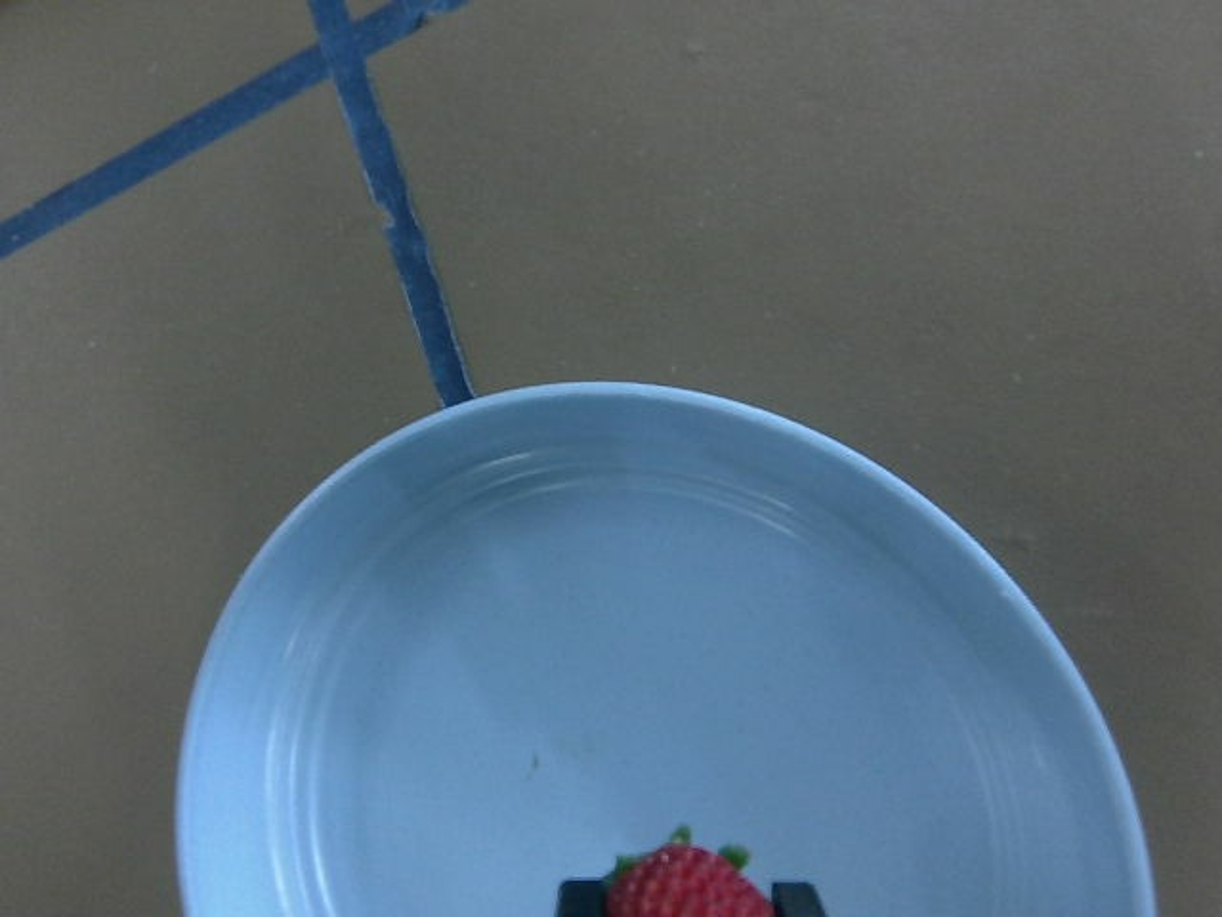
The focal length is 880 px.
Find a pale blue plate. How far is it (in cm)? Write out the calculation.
Location: (579, 619)
Opposite edges: (209, 650), (1062, 650)
Span in the image = 1062 - 209 = 853 px
Physical span ≈ 18.0 cm
Distance = focal length · physical span / span in the image = 880 · 18.0 / 853 = 18.6 cm
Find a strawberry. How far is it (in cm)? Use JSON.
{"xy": [680, 879], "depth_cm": 14.6}
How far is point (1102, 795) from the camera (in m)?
0.16
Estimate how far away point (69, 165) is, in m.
0.25
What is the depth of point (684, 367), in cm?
20.0
